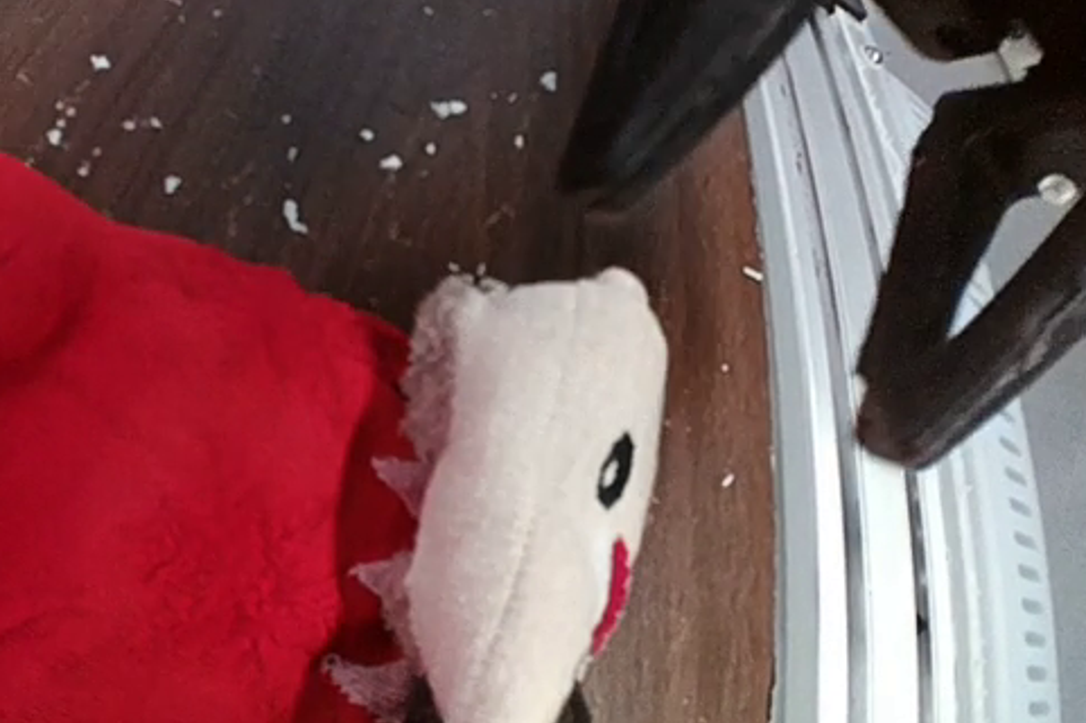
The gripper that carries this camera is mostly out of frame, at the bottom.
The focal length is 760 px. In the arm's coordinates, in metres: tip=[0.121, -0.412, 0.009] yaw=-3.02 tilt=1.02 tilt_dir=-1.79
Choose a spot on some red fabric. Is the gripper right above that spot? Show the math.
Red fabric: at (64, 495)
Going straight down, the gripper lands at: (495, 708)
Gap right in the picture ≈ -0.058 m
Gap up in the picture ≈ 0.019 m
Picture right, in the arm's axes = (cos(yaw), sin(yaw)) = (cos(-3.02), sin(-3.02)) = (-0.993, -0.121)
Picture up, in the arm's axes = (-sin(yaw), cos(yaw)) = (0.121, -0.993)
Move = gap right · picture right + gap up · picture up = -0.058 · (-0.993, -0.121) + 0.019 · (0.121, -0.993) = (0.060, -0.012) m
Target = tip + move = (0.121, -0.412) + (0.060, -0.012) = (0.181, -0.424) m
Distance to move = √(0.060² + (-0.012)²) = 0.061 m
Lined up (within 0.02 m)? 0.061 ≥ 0.02, so no
